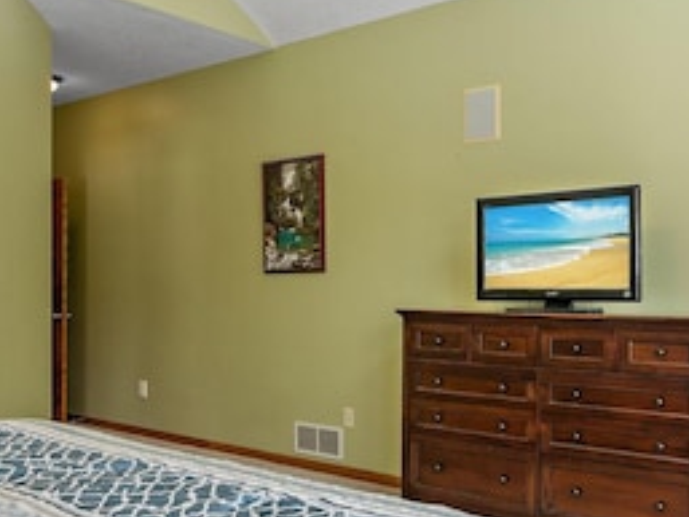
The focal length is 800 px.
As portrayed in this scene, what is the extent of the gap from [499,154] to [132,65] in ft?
8.33

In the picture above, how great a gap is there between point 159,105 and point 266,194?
1.22 m

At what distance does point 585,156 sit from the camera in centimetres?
375

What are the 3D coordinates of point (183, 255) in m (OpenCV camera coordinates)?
(-1.08, -0.02, 5.38)

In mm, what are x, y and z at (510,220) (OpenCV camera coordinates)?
(753, -168, 3666)

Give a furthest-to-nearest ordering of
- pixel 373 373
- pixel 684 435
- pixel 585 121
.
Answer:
pixel 373 373, pixel 585 121, pixel 684 435

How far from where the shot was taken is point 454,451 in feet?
11.7

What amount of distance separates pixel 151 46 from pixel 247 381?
83.0 inches

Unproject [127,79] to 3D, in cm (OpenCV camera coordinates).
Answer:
(-149, -123, 551)

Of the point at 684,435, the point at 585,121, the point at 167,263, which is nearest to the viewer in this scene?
the point at 684,435

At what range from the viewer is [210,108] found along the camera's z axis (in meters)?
5.25

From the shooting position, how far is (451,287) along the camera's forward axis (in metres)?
4.16

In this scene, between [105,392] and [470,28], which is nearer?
[470,28]

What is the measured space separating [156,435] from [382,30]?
3.07 m

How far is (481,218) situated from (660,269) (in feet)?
2.66

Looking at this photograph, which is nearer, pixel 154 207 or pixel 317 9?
pixel 317 9

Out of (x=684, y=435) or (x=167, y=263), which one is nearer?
(x=684, y=435)

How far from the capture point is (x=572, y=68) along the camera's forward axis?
3.80 m

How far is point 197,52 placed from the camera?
16.3 feet

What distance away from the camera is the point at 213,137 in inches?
206

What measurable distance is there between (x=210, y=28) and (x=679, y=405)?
10.2ft

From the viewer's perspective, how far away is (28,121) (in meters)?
3.82

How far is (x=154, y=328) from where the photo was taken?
555 centimetres
